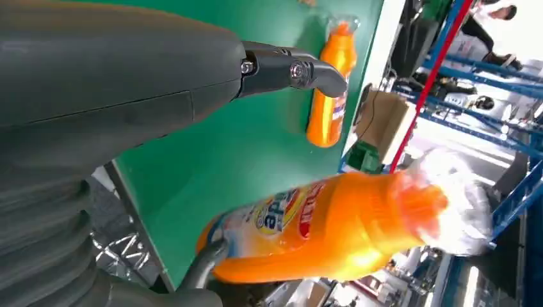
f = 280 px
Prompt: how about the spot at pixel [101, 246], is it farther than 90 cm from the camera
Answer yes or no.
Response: Yes.

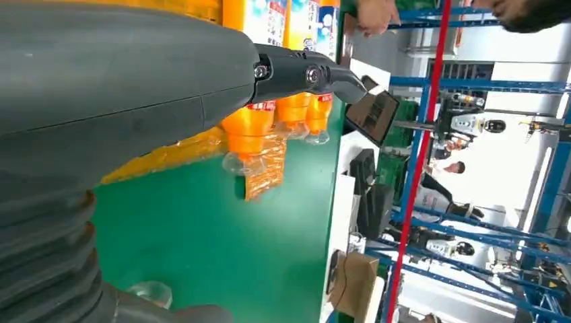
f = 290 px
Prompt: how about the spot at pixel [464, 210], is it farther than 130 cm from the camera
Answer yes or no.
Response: Yes.

